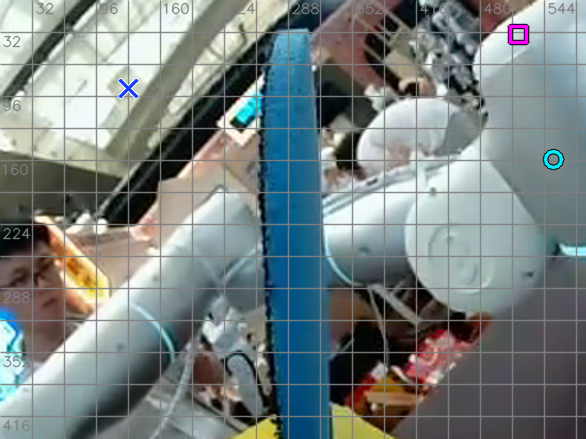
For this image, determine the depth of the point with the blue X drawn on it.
Around 686.8 cm
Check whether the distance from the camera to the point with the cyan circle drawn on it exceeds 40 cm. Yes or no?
No
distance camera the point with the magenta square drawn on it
Around 18.0 cm
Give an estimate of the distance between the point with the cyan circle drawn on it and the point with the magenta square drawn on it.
Around 5.8 cm
